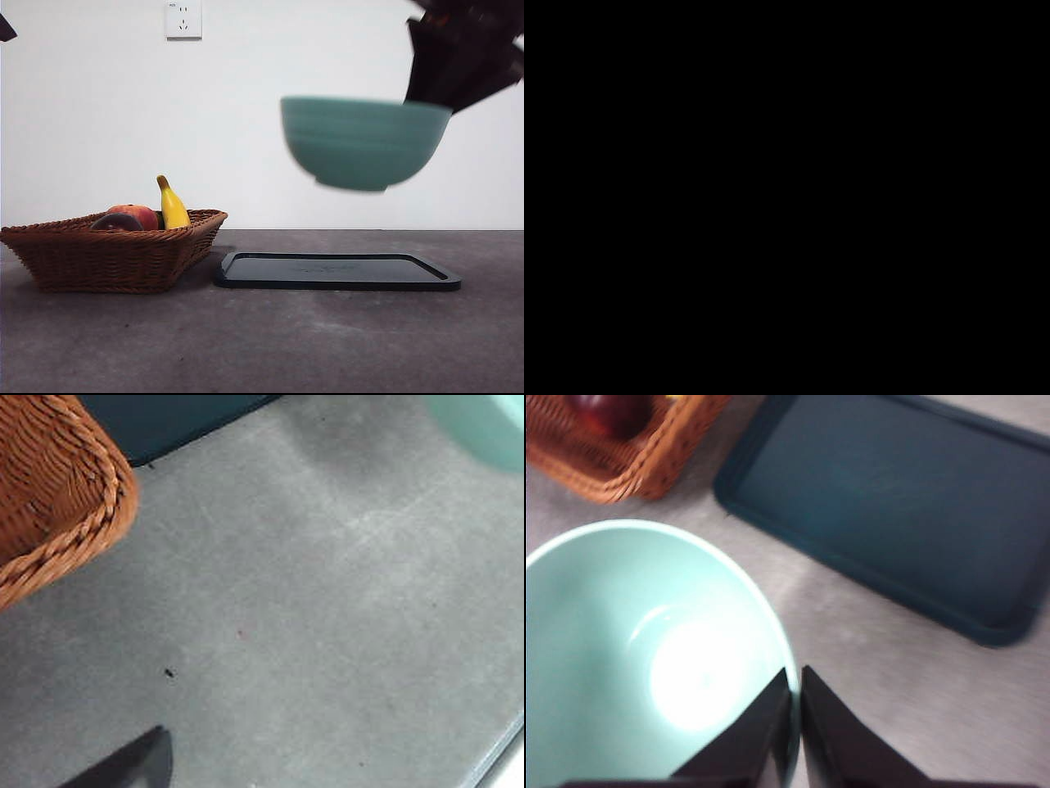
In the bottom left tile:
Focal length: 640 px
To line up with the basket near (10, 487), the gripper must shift left.
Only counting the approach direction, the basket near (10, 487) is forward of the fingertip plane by 21.8 centimetres.
